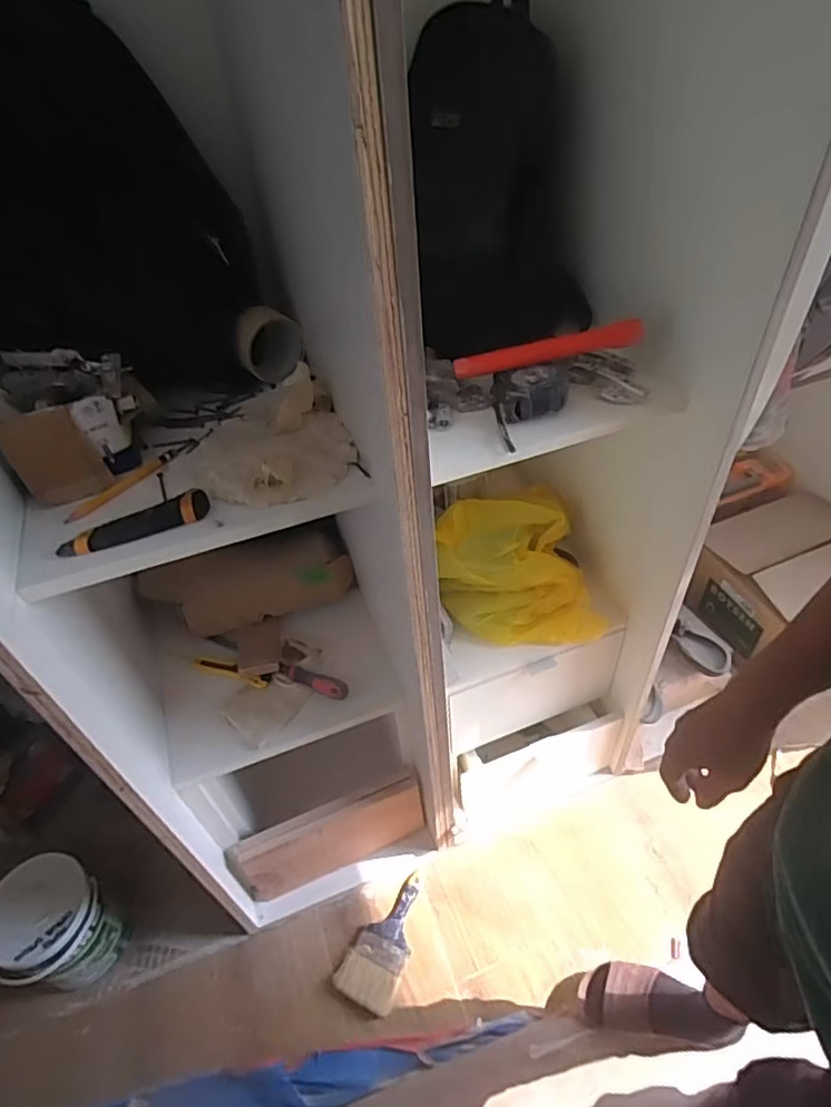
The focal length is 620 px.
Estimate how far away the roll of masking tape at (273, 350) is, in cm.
83.2
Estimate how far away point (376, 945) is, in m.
1.149
